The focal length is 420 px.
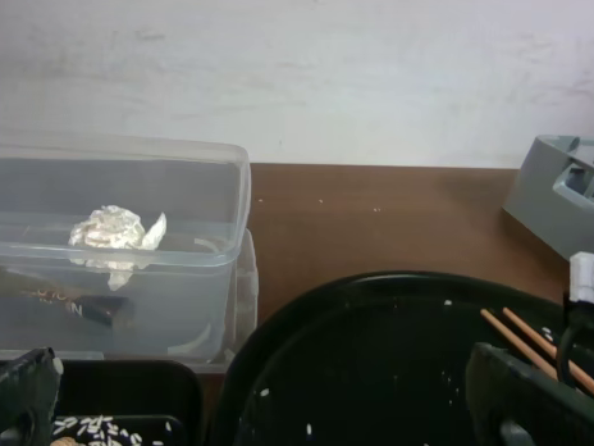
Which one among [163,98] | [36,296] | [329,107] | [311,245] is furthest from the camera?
[329,107]

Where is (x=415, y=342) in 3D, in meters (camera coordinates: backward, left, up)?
(-0.339, -0.094, -0.096)

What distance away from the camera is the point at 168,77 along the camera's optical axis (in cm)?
54.0

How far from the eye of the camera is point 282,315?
31.9 centimetres

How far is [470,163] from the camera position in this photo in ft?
2.324

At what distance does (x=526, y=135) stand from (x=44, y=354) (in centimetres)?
77.3

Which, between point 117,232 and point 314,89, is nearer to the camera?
point 117,232

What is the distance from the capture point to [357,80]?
59.8 cm

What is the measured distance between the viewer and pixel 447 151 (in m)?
0.688

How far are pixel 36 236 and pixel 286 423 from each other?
30.8 centimetres

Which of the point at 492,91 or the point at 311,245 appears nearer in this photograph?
the point at 311,245

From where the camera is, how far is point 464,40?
603 mm

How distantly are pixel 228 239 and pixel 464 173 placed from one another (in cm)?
43.8

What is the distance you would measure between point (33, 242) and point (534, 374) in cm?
43.1

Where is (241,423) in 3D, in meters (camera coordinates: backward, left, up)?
(-0.256, 0.035, -0.125)

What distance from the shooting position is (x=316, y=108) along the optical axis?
60.5 cm

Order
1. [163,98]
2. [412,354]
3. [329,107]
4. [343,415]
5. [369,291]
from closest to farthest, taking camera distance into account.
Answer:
1. [343,415]
2. [412,354]
3. [369,291]
4. [163,98]
5. [329,107]

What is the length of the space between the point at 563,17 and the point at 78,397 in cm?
75.3

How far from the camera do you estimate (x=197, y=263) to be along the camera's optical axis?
235 mm

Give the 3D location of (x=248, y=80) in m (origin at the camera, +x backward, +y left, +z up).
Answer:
(-0.564, 0.066, 0.195)

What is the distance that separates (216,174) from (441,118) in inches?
15.99

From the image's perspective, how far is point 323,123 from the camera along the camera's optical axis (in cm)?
61.9
